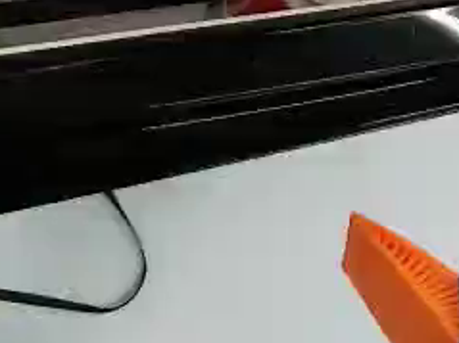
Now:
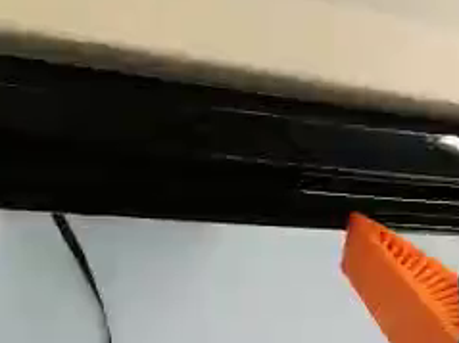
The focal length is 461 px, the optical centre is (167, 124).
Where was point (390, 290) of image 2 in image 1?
on the gripper
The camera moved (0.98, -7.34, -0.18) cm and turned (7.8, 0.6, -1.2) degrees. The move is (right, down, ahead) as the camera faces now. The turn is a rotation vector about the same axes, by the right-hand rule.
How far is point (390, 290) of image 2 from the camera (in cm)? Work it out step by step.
Match in image 1: it moves with the camera, so can't triangulate
Depth: about 14.8 cm
